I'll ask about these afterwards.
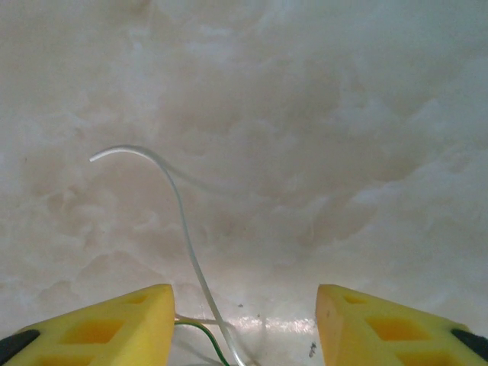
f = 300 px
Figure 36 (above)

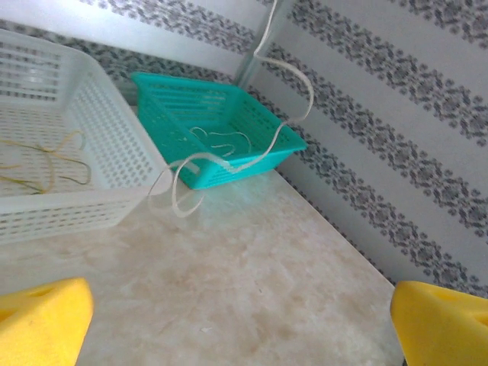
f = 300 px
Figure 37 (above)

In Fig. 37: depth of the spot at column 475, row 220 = 0.588 m
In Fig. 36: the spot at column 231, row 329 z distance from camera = 0.125 m
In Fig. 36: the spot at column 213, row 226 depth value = 0.122 m
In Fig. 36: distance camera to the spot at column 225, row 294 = 0.124 m
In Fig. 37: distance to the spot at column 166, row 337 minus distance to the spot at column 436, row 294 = 0.243 m
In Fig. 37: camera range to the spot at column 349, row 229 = 0.753 m
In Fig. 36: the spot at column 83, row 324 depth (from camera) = 0.068 m
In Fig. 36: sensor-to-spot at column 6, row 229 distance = 0.140 m
